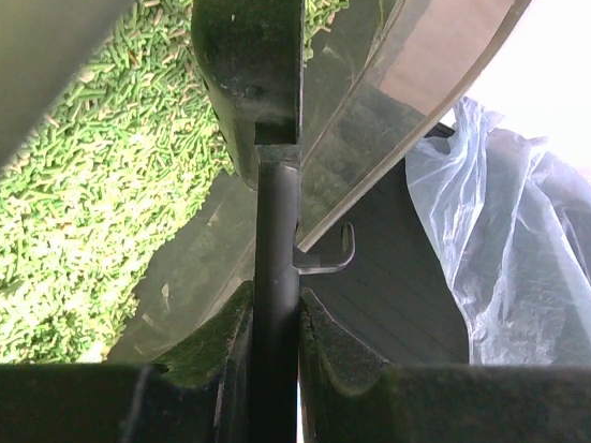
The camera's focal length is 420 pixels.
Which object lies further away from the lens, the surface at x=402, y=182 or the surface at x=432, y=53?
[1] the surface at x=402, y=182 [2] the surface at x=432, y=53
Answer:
[1]
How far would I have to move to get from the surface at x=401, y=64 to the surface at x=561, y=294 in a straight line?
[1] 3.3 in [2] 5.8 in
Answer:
[2]
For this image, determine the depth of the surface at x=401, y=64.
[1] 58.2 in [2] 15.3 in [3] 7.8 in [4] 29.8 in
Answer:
[3]
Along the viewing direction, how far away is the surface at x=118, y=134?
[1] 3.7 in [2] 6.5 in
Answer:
[2]
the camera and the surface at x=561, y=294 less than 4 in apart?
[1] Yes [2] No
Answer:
[2]
